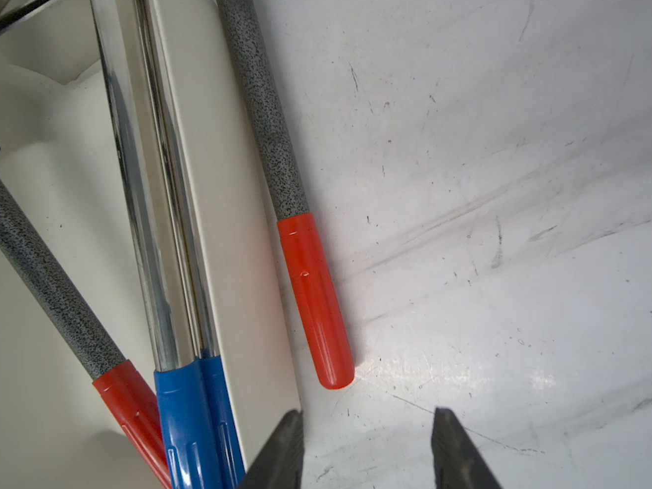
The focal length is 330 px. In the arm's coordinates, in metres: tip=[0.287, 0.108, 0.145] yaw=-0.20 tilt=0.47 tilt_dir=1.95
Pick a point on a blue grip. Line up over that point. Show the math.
Blue grip: at (188, 438)
Where the gripper would land: (425, 306)
Offset right in the picture ≈ -0.131 m
Offset up in the picture ≈ -0.068 m
Picture right, in the arm's axes = (cos(yaw), sin(yaw)) = (cos(-0.20), sin(-0.20)) = (0.980, -0.199)
Picture up, in the arm's axes = (-sin(yaw), cos(yaw)) = (0.199, 0.980)
Move = offset right * picture right + offset up * picture up = -0.131 * (0.980, -0.199) + (-0.068) * (0.199, 0.980) = (-0.142, -0.041) m
Goal = tip + move = (0.287, 0.108) + (-0.142, -0.041) = (0.145, 0.067) m
Distance to move = sqrt((-0.142)^2 + (-0.041)^2) = 0.148 m
Already lined up (within 0.02 m)? 0.148 >= 0.02, so no
